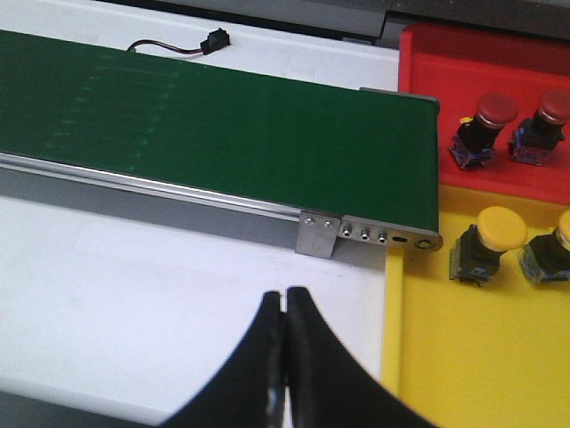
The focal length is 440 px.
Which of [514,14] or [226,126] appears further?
[514,14]

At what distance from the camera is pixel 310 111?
41.1cm

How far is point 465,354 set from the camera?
1.170 ft

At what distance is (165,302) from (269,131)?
0.174m

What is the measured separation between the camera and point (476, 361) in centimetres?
35.4

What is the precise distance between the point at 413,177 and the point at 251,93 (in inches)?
6.72

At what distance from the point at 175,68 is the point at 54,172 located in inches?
5.98

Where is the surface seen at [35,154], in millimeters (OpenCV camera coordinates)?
(-204, -40, 366)

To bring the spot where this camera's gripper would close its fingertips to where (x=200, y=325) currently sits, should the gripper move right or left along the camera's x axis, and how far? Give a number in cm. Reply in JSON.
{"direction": "left", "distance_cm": 7.0}

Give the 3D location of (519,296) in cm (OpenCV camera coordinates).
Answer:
(20.8, 8.1, 38.7)

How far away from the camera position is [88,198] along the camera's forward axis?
43.1 centimetres

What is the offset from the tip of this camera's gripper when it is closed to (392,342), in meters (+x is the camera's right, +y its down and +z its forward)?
(0.081, 0.074, 0.221)

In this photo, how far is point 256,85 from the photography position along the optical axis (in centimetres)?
42.7

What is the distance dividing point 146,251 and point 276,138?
15.6cm

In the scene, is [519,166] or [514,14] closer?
[519,166]

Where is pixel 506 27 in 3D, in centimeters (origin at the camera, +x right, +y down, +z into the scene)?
(26.2, -20.6, 51.8)

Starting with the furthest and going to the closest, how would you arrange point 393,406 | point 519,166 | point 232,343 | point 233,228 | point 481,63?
1. point 481,63
2. point 519,166
3. point 233,228
4. point 232,343
5. point 393,406

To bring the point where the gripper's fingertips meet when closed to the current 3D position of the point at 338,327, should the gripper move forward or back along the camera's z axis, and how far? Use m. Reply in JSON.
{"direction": "forward", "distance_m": 0.252}

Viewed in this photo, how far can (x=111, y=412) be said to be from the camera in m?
0.327

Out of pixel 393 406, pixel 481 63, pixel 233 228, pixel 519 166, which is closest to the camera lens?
pixel 393 406

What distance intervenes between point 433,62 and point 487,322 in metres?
0.342

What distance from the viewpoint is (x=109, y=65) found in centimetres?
43.3

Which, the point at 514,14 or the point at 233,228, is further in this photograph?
the point at 514,14

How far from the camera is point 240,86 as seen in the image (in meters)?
0.425

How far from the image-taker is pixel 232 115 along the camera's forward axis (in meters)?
0.403

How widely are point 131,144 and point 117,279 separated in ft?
0.386

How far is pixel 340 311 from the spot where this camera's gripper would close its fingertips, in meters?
0.271
